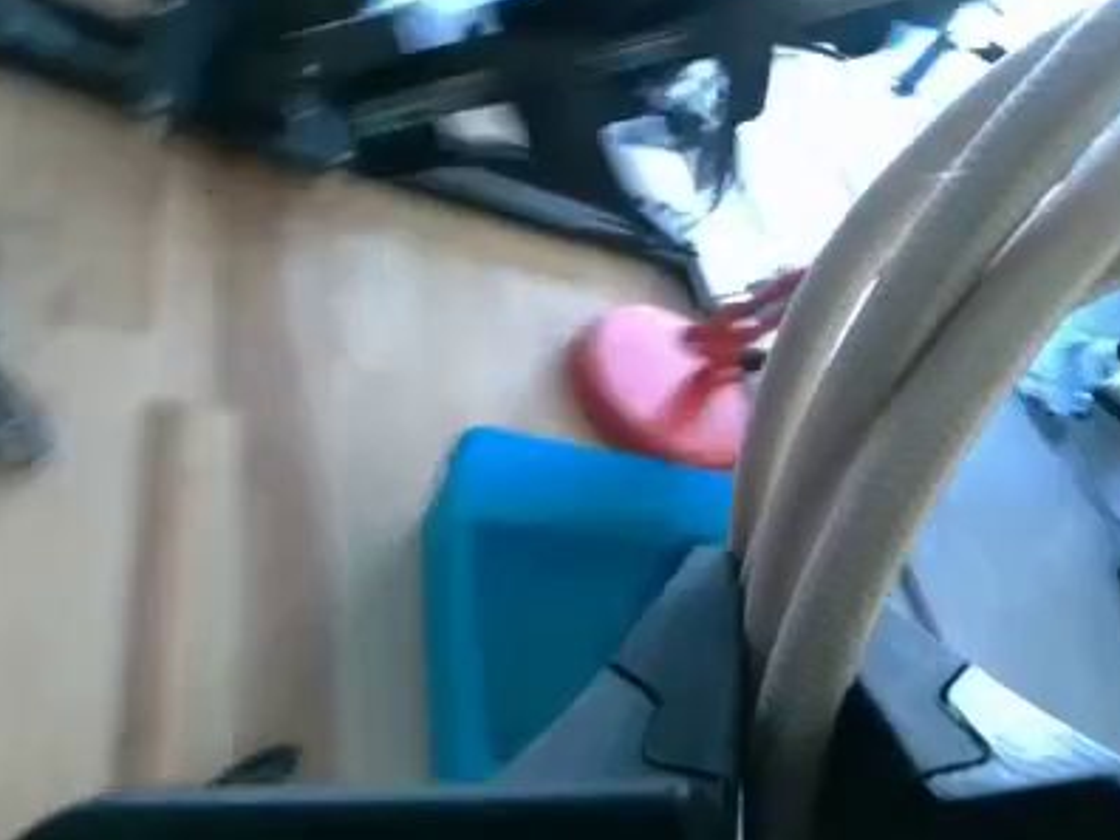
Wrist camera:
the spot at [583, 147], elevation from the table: 278 millimetres.
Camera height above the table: 408 millimetres.
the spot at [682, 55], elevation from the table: 313 millimetres.
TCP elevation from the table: 340 millimetres.
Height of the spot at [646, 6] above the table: 318 millimetres.
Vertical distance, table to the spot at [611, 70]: 300 millimetres.
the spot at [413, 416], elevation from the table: 0 millimetres.
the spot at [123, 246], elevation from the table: 0 millimetres.
